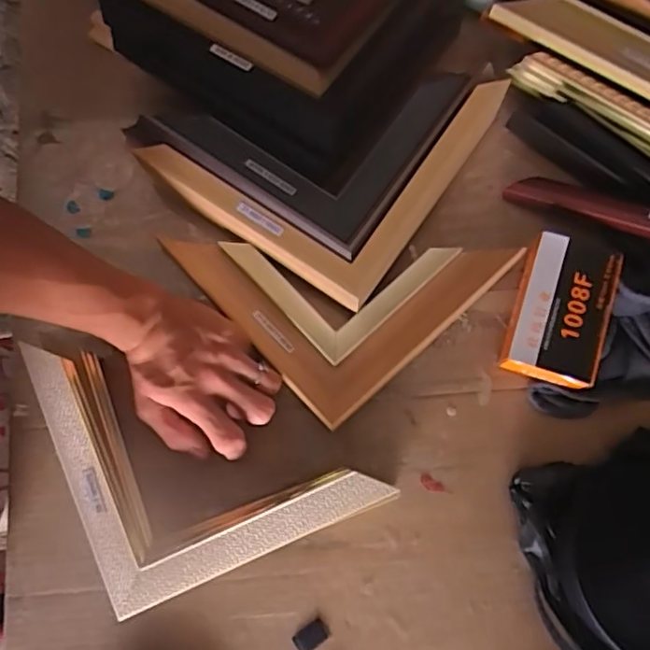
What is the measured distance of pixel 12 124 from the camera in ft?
4.488

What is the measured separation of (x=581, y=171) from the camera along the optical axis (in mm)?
458

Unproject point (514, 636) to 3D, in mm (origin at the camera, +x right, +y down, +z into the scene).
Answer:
(135, 222, 424)

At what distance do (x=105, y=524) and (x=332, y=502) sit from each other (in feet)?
0.505

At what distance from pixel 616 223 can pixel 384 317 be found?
18.9 cm

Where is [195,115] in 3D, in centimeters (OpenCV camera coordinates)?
(-10.3, -16.7, 47.5)

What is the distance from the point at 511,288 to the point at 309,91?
21.4 cm

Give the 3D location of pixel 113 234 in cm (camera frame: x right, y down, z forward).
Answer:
(-17.0, -7.2, 47.9)

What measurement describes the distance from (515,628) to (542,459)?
0.395ft

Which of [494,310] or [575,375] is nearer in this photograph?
[575,375]

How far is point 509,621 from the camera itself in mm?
425

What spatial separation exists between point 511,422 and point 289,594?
206 millimetres

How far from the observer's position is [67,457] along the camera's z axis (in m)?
0.408

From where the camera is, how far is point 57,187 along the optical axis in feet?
1.628

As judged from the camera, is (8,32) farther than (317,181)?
Yes

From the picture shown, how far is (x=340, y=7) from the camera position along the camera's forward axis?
44.7 centimetres

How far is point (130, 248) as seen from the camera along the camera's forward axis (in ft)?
1.562

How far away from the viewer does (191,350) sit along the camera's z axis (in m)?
0.425

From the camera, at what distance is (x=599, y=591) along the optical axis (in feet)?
1.285

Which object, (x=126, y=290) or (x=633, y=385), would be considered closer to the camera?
(x=126, y=290)

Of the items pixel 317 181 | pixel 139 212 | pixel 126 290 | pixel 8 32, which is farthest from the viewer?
pixel 8 32

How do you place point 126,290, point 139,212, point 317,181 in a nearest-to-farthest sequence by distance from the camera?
1. point 126,290
2. point 317,181
3. point 139,212

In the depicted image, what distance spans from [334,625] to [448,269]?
10.74 inches
